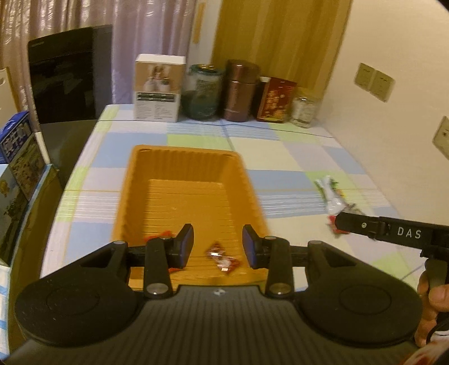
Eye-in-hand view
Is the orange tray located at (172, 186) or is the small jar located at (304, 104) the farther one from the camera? small jar
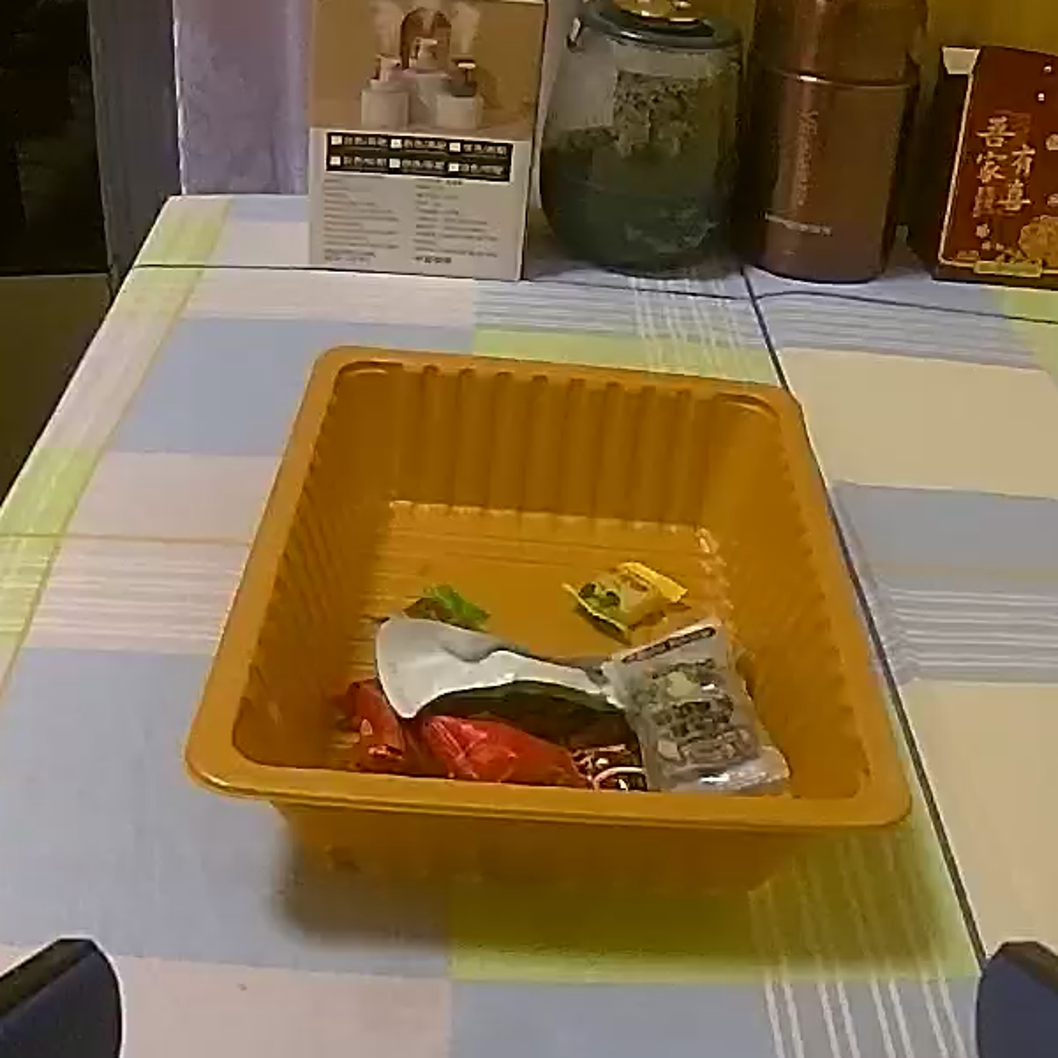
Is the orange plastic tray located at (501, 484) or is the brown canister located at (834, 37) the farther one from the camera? brown canister
